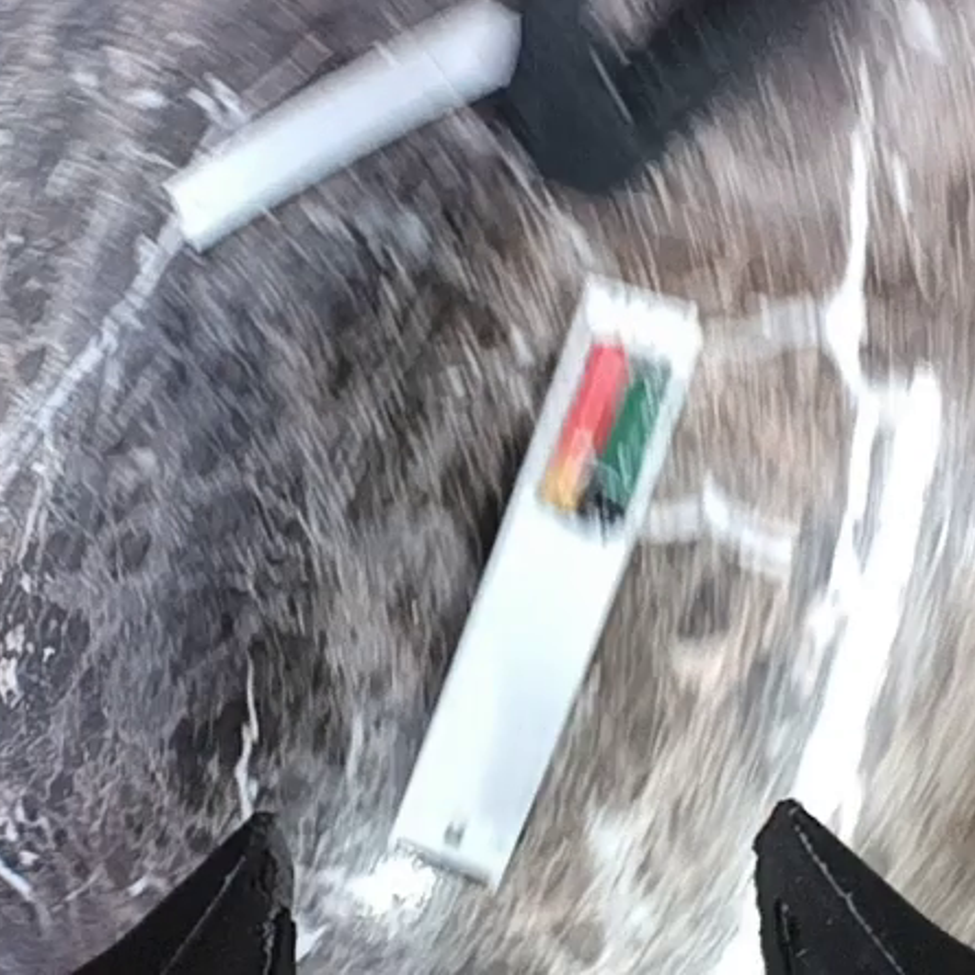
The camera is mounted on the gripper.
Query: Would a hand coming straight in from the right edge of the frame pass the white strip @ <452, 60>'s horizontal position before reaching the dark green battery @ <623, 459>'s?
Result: No.
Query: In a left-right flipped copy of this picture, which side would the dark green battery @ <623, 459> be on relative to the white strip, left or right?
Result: Left.
